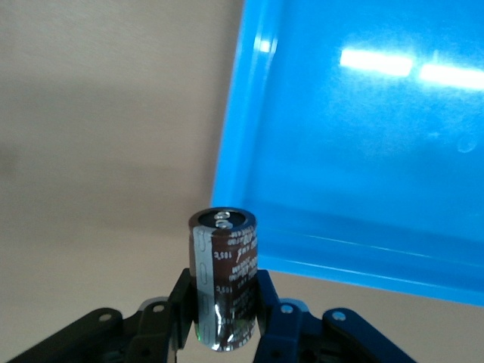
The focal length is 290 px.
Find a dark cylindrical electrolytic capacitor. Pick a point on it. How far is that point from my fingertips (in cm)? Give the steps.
Where the fingertips would meet: pixel (226, 295), depth ≈ 16.4 cm
Dark cylindrical electrolytic capacitor: pixel (222, 232), depth ≈ 11.7 cm
Ahead = object depth - fingertip depth = 11.7 - 16.4 = -4.7 cm
Right of the fingertips ≈ 0.2 cm
Down from the fingertips ≈ -4.3 cm
Distance = √(ahead² + right² + down²) = √((-4.7)² + 0.2² + (-4.3)²) = 6.4 cm
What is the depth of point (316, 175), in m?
0.246
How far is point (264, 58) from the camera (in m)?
0.205
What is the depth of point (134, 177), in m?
0.255
